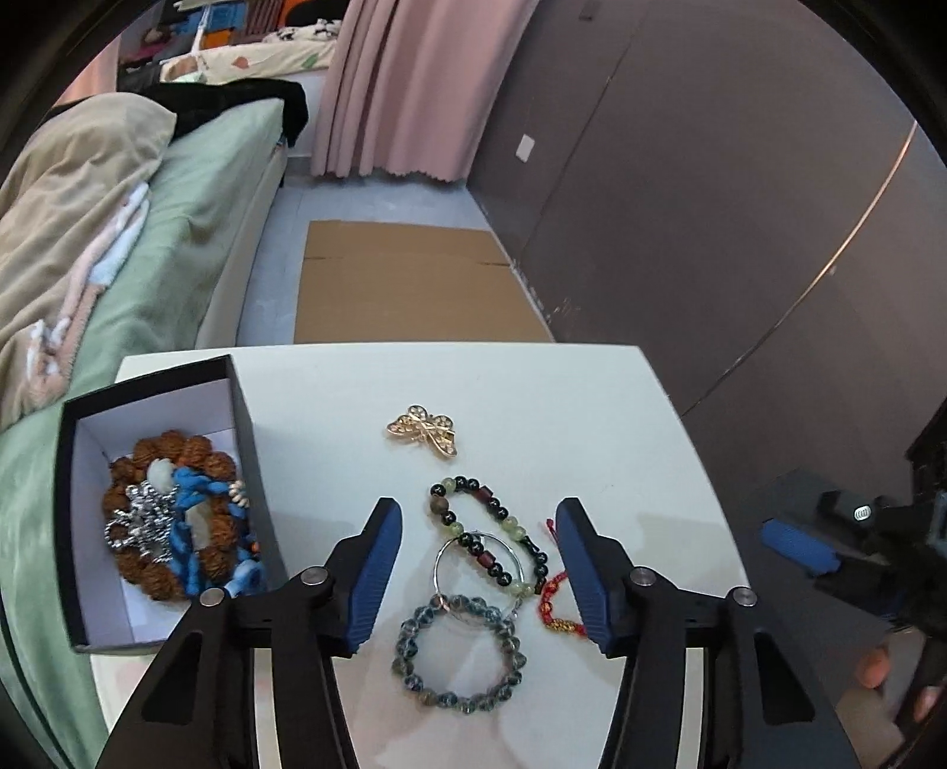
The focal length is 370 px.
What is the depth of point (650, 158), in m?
0.591
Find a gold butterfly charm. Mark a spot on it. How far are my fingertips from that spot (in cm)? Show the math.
Where the fingertips would meet: at (475, 506), depth ≈ 13.1 cm
Gold butterfly charm: at (415, 425), depth ≈ 21.0 cm
Ahead = object depth − fingertip depth = 21.0 − 13.1 = 7.9 cm
Right of the fingertips ≈ -3.5 cm
Down from the fingertips ≈ -2.6 cm
Straight-line distance = √(ahead² + right² + down²) = √(7.9² + (-3.5)² + (-2.6)²) = 9.0 cm
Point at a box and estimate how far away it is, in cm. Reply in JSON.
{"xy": [195, 398], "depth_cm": 13.8}
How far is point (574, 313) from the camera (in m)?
0.918
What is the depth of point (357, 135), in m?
1.059
